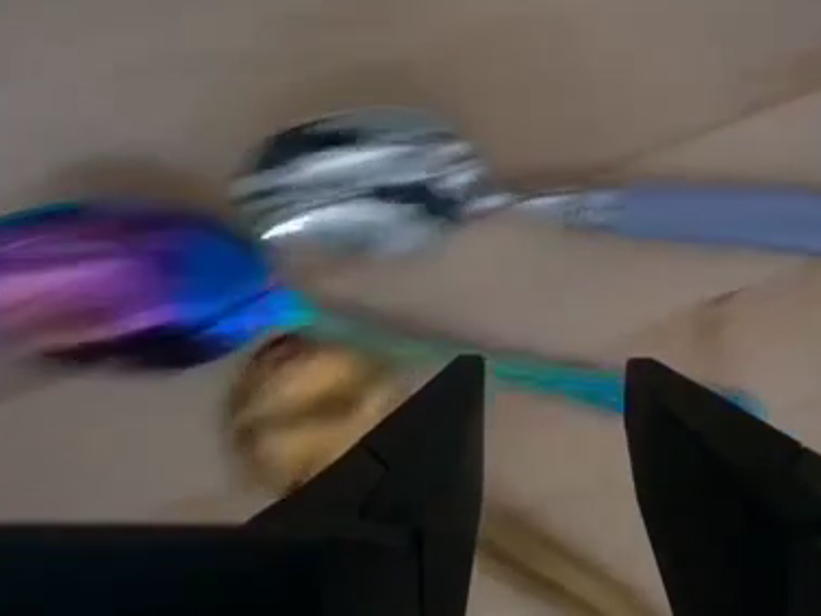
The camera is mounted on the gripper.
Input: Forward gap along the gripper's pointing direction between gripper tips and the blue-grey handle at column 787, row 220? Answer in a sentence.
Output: The blue-grey handle at column 787, row 220 is 8.2 cm ahead.
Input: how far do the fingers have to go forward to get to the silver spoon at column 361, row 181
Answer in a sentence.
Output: The silver spoon at column 361, row 181 is 6.5 cm ahead.
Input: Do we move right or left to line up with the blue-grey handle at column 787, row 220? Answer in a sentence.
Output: That's right.
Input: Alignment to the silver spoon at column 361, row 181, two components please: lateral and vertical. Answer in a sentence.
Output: It needs 4.3 cm left and 1.9 cm up.
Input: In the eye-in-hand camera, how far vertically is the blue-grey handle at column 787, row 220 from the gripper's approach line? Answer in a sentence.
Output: Move 0.5 cm up.
